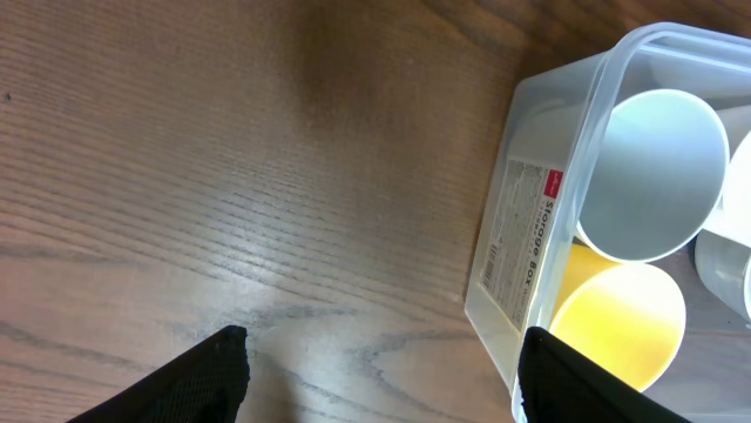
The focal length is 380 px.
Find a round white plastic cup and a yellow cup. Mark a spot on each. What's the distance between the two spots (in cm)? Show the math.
Round white plastic cup: at (655, 186), depth ~ 19.8 cm
Yellow cup: at (618, 315), depth ~ 20.3 cm
Gap across the image ~ 7.1 cm
Depth gap = 20.3 - 19.8 = 0.5 cm
Straight-line distance = sqrt(gap across the image**2 + depth gap**2) = sqrt(7.1**2 + 0.5**2) = 7.1 cm
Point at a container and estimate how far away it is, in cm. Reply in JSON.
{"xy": [676, 56], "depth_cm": 15.0}
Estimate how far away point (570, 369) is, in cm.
7.1
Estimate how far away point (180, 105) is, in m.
0.209
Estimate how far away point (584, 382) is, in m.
0.066
